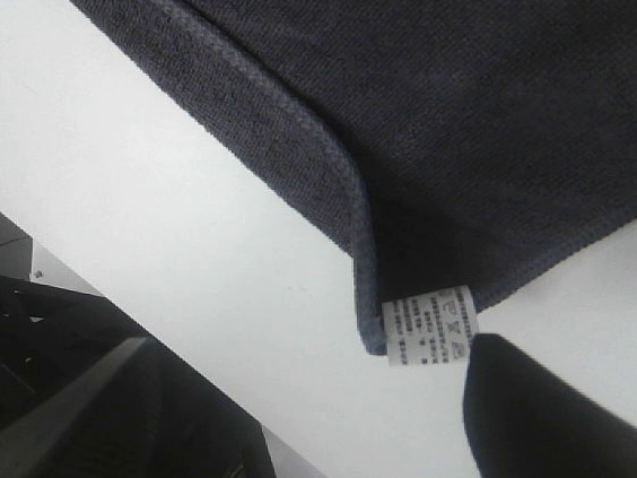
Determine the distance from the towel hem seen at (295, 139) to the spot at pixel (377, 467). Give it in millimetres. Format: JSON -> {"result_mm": 140}
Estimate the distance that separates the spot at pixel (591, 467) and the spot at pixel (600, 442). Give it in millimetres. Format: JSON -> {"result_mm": 7}
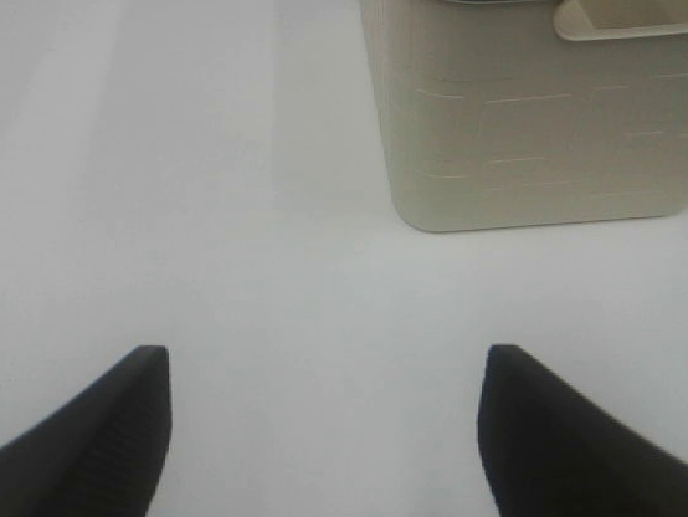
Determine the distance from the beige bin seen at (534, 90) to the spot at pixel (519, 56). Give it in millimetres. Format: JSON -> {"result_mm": 29}
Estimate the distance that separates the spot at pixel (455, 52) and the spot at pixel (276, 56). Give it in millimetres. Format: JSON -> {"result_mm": 325}
